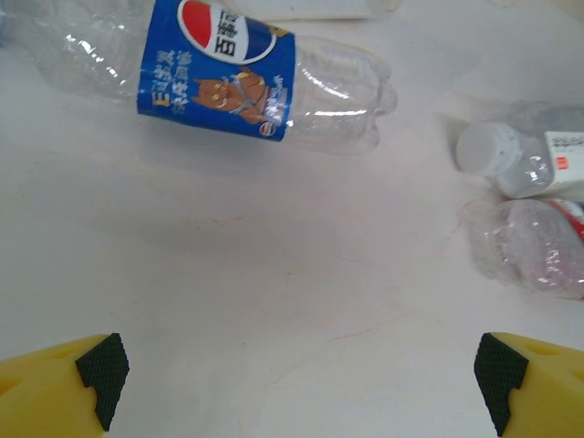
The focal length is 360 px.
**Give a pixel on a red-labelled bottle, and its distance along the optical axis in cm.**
(538, 246), 22.6 centimeters

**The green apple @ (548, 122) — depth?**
I don't see the green apple anywhere in the frame.

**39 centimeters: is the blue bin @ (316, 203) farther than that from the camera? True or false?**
I don't see a blue bin.

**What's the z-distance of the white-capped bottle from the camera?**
Roughly 25.9 centimeters.

